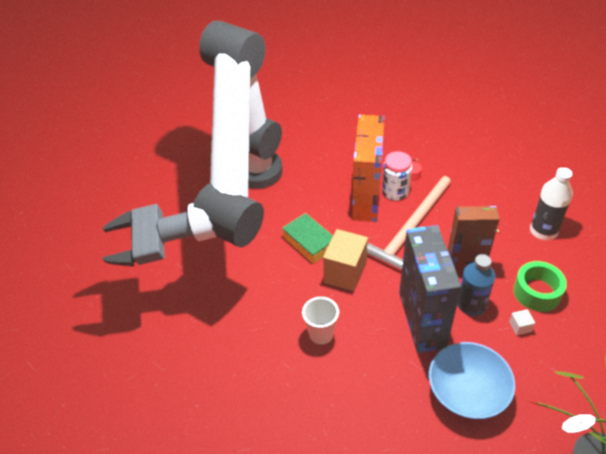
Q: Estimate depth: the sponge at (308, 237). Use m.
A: 1.46
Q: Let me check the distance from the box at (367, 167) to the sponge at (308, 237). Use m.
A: 0.22
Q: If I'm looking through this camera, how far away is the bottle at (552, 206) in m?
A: 1.40
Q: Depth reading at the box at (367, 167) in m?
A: 1.41
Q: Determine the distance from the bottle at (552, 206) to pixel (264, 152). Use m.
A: 0.69
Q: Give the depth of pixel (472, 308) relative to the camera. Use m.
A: 1.32
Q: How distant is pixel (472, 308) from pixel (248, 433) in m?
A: 0.53
